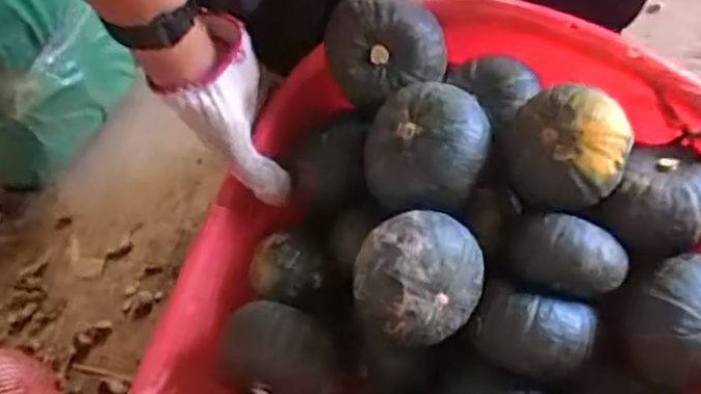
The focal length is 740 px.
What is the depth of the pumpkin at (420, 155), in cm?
56.5
